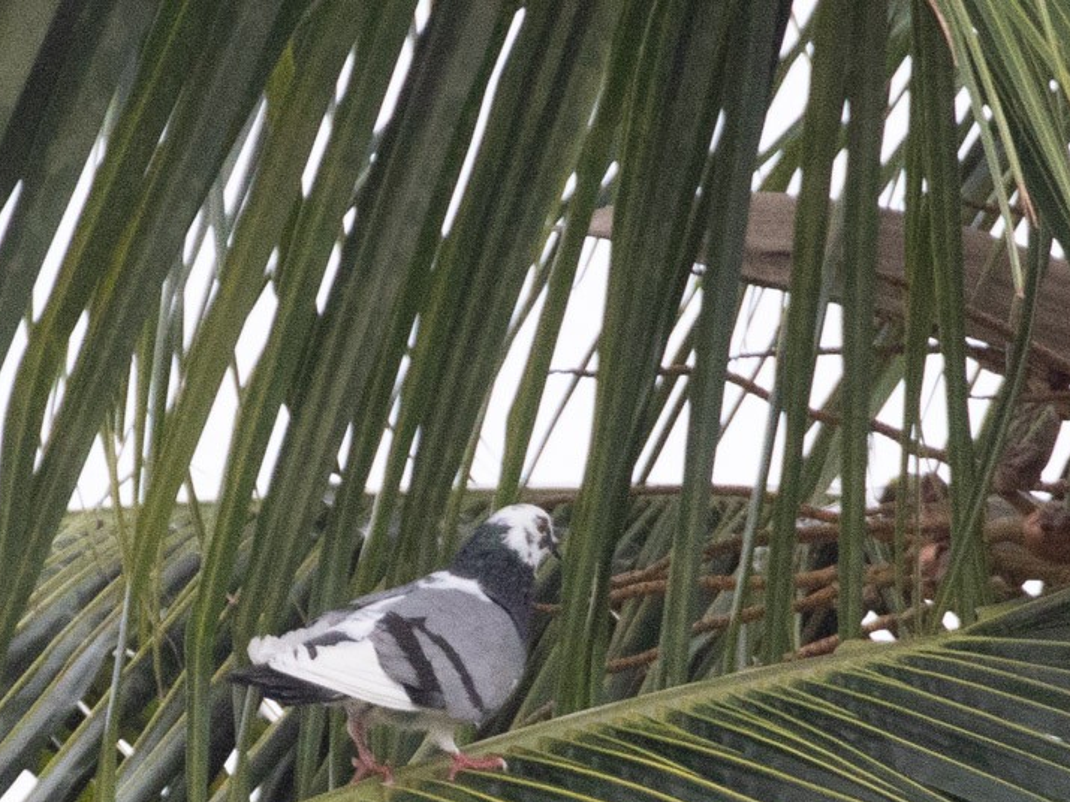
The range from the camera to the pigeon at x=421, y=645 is 2.26 m.
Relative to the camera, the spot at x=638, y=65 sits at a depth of 2.23 m.
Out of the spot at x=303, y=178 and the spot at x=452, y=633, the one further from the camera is the spot at x=452, y=633.
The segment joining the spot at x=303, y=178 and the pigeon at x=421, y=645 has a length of 0.43 m.
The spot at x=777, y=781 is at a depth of 2.16 m.
